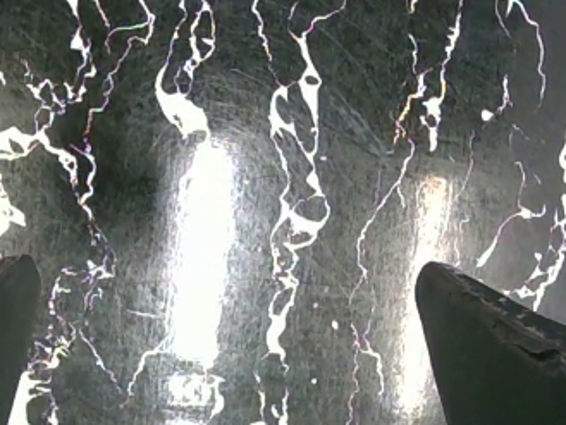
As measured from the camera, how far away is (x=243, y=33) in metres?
0.308

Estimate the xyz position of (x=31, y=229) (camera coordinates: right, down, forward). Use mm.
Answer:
(-111, 8, 289)

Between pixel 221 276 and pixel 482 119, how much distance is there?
0.157 meters

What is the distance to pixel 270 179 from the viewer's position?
32.0 cm

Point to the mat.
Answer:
[234, 35]

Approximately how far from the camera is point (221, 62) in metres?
0.306

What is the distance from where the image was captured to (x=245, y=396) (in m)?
0.330

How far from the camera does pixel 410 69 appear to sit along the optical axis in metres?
0.336

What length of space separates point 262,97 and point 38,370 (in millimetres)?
162

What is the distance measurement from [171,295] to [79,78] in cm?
10.7

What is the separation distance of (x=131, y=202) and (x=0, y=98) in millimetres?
72

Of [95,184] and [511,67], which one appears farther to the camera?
[511,67]

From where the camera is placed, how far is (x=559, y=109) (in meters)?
0.365

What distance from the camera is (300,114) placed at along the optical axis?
32.1cm

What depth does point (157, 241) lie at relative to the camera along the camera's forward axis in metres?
0.307

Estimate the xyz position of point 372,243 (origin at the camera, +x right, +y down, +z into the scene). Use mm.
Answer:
(44, 15, 341)

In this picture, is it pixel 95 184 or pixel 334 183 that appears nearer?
pixel 95 184

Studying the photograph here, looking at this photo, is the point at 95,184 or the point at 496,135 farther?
the point at 496,135
